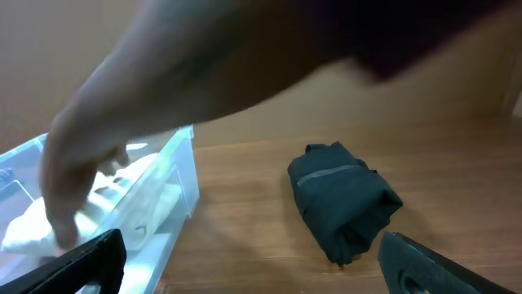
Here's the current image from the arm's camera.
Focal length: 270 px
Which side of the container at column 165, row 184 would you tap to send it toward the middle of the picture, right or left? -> left
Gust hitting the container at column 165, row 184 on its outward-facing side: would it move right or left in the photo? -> right
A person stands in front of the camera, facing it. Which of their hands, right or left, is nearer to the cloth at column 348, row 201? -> left
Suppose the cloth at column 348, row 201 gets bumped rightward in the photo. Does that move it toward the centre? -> no
